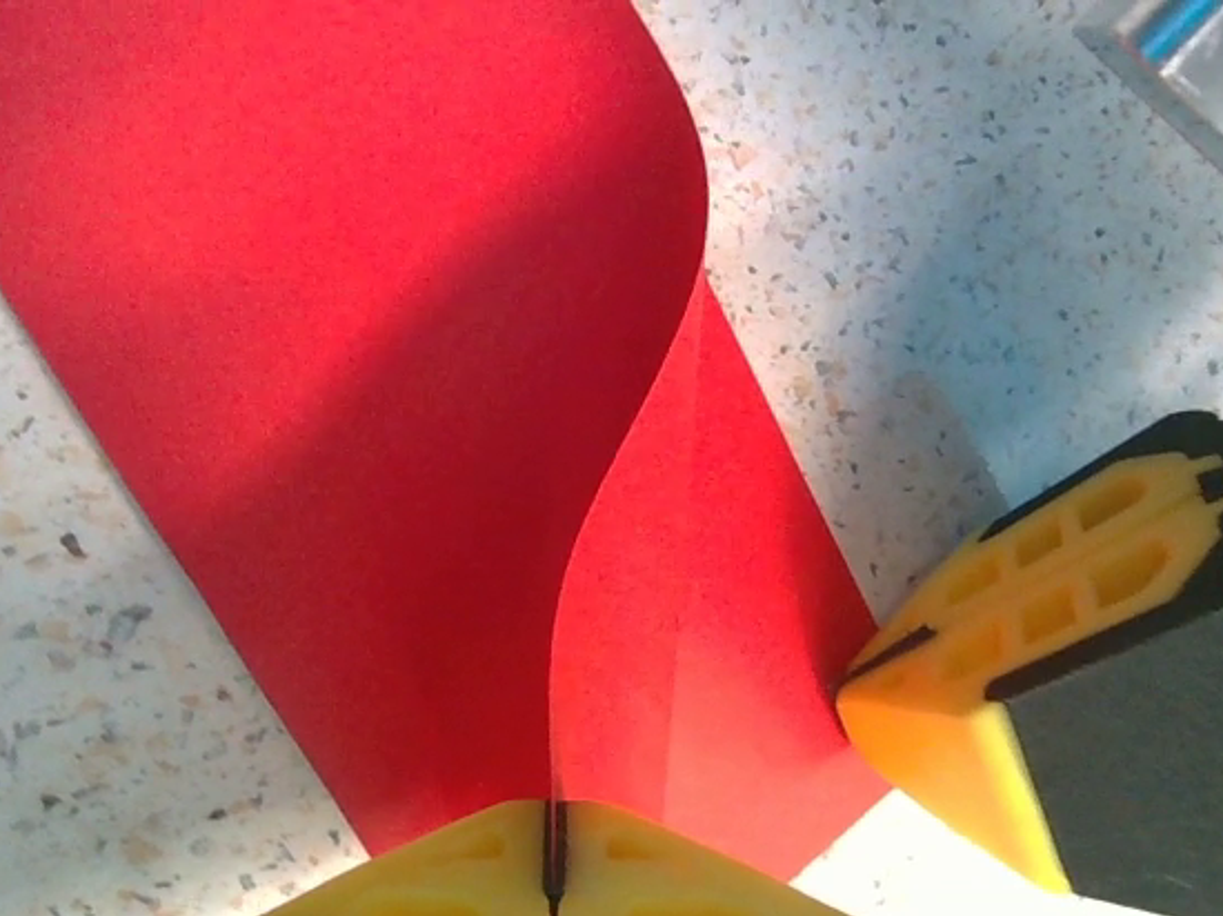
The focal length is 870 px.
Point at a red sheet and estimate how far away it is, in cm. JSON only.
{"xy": [350, 261], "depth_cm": 12.3}
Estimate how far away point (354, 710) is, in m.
0.123
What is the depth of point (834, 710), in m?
0.154
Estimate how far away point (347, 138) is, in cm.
12.3
